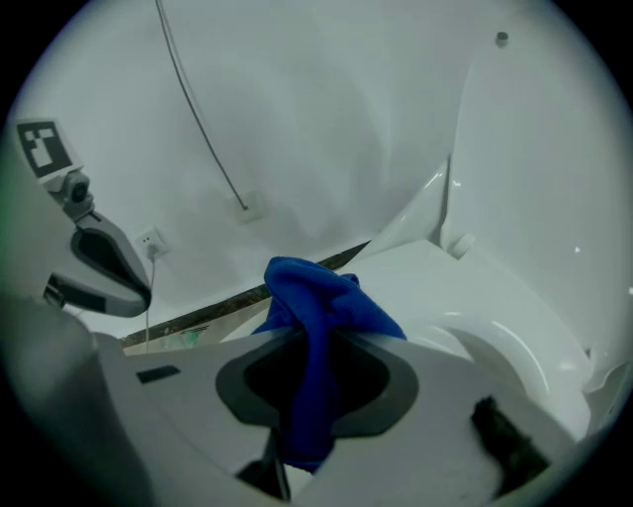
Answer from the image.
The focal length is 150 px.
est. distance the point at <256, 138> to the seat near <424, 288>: 50.2 centimetres
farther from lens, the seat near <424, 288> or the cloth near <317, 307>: The seat
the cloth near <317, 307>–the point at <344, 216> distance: 57.4 centimetres
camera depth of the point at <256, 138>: 34.5 centimetres
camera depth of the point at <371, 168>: 54.7 centimetres
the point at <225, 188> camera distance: 39.2 centimetres
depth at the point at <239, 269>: 57.9 centimetres
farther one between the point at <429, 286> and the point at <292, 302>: The point at <429, 286>
